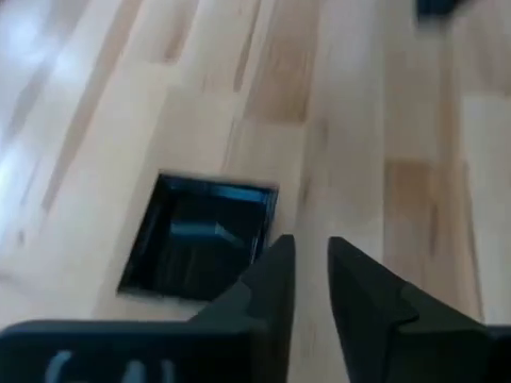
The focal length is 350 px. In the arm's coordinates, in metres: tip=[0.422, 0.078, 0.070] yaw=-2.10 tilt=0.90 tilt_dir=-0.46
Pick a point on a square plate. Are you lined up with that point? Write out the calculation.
Square plate: at (201, 236)
Going straight down, the gripper lands at: (319, 303)
Gap right in the image: about -0.058 m
Gap up in the image: about 0.034 m
Image right, in the arm's axes = (cos(yaw), sin(yaw)) = (cos(-2.10), sin(-2.10)) = (-0.505, -0.863)
Image up, in the arm's axes = (-sin(yaw), cos(yaw)) = (0.863, -0.505)
Move = gap right * image right + gap up * image up = -0.058 * (-0.505, -0.863) + 0.034 * (0.863, -0.505) = (0.059, 0.033) m
Goal = tip + move = (0.422, 0.078) + (0.059, 0.033) = (0.481, 0.111) m
Distance to move = sqrt(0.059^2 + 0.033^2) = 0.068 m
Lined up (within 0.02 m)? 0.068 >= 0.02, so no
